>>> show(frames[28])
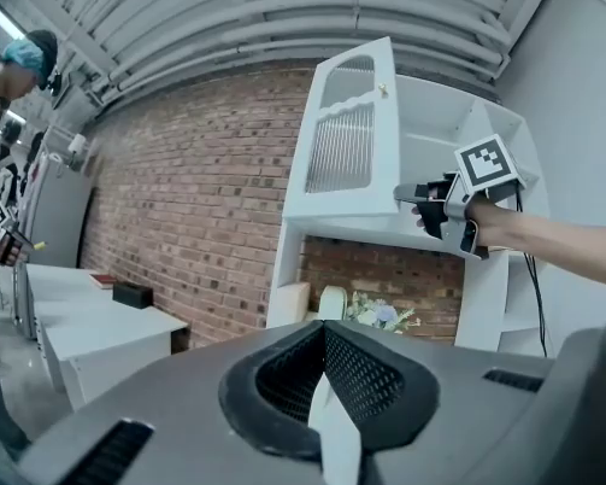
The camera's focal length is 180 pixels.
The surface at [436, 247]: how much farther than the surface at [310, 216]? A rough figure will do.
12 centimetres

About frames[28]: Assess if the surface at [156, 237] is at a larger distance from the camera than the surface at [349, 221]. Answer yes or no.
Yes

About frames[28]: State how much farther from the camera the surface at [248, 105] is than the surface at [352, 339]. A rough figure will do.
88 centimetres

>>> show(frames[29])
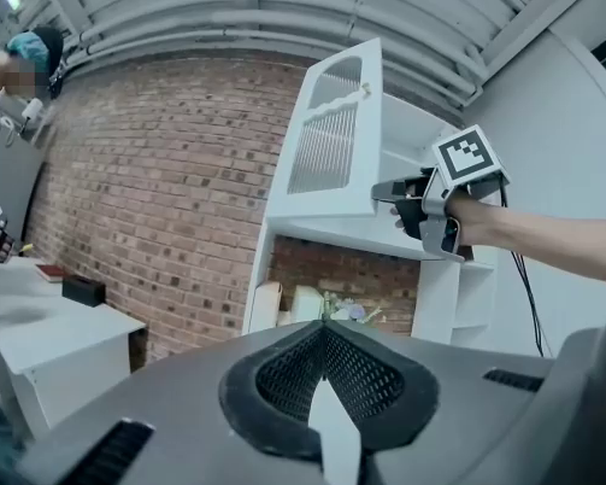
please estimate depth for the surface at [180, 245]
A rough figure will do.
76 centimetres

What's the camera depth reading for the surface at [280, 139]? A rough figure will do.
85 centimetres

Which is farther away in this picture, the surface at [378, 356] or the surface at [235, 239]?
The surface at [235, 239]

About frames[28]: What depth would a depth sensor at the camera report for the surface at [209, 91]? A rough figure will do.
106 centimetres

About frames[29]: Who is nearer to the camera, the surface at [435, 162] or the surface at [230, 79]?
The surface at [435, 162]

